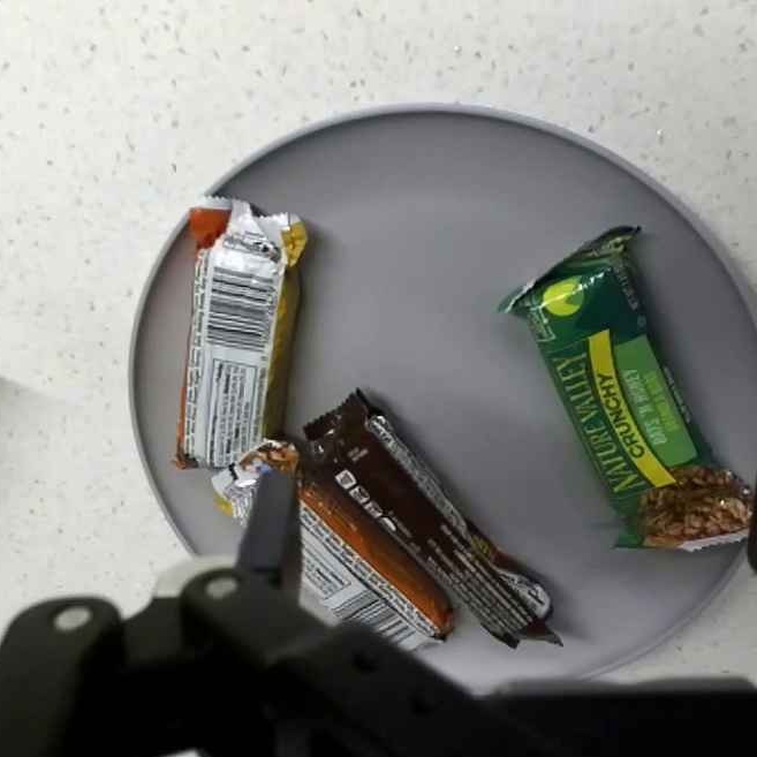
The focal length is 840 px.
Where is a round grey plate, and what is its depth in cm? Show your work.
Location: (449, 197)
Edges: (369, 110), (678, 628)
Size in the image = √((678 − 369)² + (628 − 110)²) = 603 px
Actual size ≈ 24.9 cm
Depth = focal length × actual size ÷ size in the image = 840 × 24.9 ÷ 603 = 34.7 cm
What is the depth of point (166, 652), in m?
0.109
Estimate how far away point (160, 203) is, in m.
0.346
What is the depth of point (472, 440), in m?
0.354
